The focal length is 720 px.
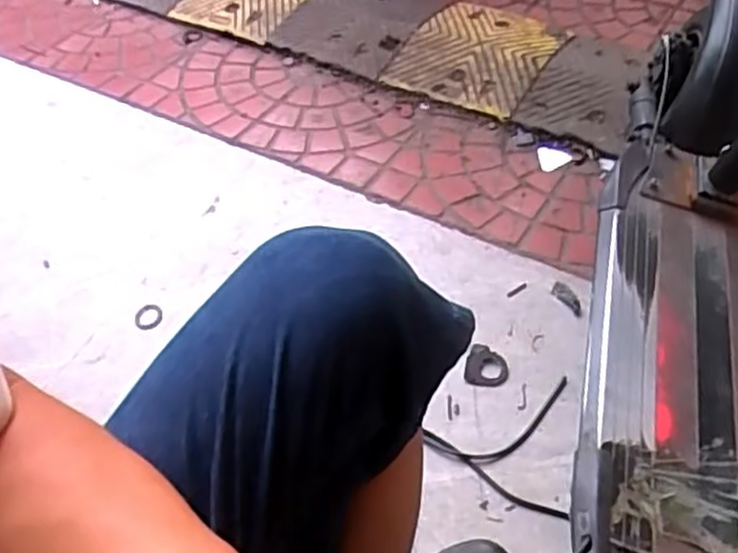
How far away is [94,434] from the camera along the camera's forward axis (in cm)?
34.6

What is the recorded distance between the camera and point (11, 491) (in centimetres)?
31.4

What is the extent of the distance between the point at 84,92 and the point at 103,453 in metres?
1.107

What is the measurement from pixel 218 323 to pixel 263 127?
0.817 metres

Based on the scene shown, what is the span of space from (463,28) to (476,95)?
0.587ft

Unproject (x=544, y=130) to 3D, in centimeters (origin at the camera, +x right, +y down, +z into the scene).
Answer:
(27.8, -23.1, 112.7)

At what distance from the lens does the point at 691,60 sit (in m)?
0.888

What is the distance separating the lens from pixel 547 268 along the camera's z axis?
0.958 meters

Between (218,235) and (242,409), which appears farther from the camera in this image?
(218,235)

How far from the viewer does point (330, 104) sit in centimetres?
121.5

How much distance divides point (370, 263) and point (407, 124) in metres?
0.794

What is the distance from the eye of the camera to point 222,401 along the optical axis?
0.402m

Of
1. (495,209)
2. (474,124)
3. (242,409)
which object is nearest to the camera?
(242,409)

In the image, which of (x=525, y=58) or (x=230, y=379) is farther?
(x=525, y=58)

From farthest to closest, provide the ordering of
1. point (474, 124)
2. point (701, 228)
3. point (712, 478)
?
point (474, 124) > point (701, 228) > point (712, 478)

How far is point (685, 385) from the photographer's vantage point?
64.5 centimetres

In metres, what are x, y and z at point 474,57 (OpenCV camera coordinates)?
(0.181, -0.377, 1.232)

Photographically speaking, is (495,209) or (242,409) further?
(495,209)

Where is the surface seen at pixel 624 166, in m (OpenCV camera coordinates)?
(0.290, -0.125, 0.806)

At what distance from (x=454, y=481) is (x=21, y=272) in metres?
0.698

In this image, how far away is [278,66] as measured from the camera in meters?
1.308

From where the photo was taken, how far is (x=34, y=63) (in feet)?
4.468

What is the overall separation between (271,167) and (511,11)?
0.598 meters
